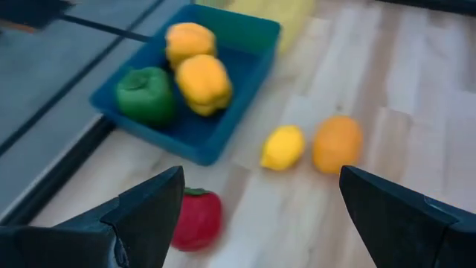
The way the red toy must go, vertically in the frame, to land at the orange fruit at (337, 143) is up.
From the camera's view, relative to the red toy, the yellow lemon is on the right.
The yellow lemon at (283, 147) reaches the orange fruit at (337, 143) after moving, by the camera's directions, 6.1 cm to the right, 0.5 cm up and 1.0 cm back.
